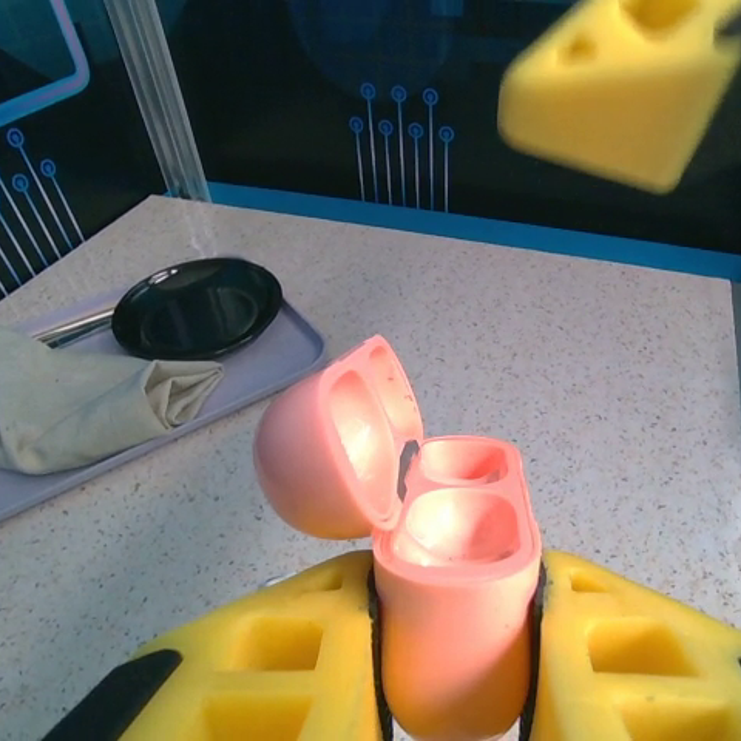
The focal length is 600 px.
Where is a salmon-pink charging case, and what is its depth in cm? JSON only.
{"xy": [348, 463], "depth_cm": 6.7}
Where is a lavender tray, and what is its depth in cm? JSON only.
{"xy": [286, 354], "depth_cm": 52.7}
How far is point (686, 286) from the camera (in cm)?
60.3
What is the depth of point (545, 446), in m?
0.450
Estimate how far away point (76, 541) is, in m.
0.393
